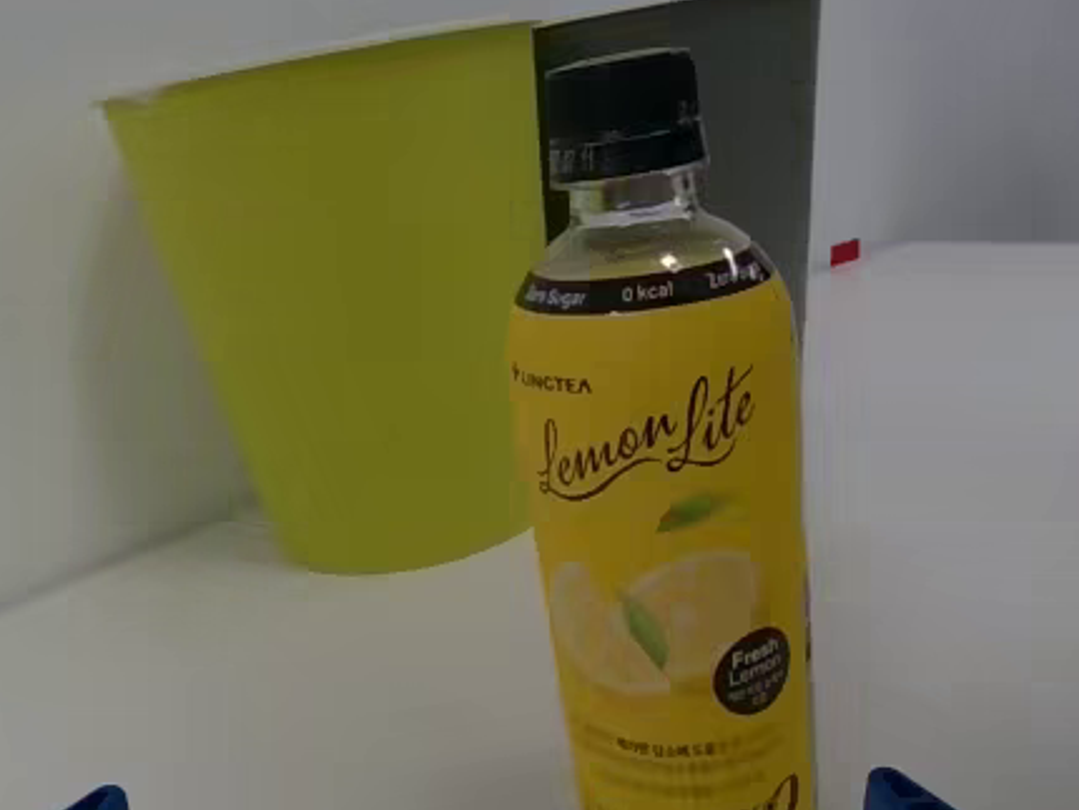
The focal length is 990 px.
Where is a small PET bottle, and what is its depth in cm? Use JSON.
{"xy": [668, 560], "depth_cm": 20.6}
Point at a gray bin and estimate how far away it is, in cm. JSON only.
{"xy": [749, 99], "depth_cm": 50.4}
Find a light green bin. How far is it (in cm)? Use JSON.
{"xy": [347, 284], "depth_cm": 41.1}
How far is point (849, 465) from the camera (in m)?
0.502
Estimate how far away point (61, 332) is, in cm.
49.9
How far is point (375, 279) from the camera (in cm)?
41.1
